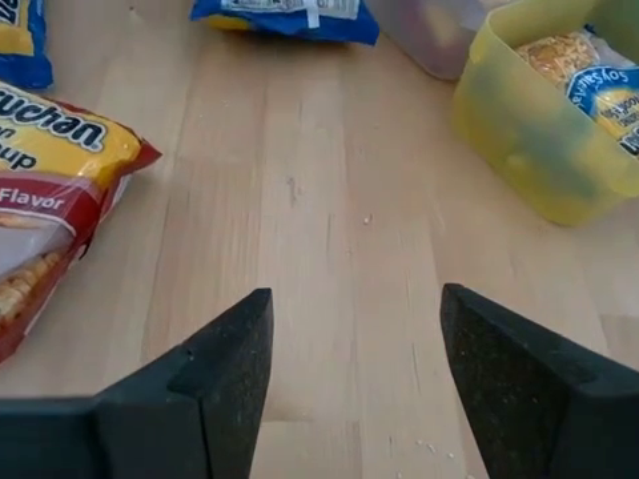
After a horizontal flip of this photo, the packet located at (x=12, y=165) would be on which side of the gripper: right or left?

right

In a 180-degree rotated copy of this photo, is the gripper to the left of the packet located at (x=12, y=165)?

yes

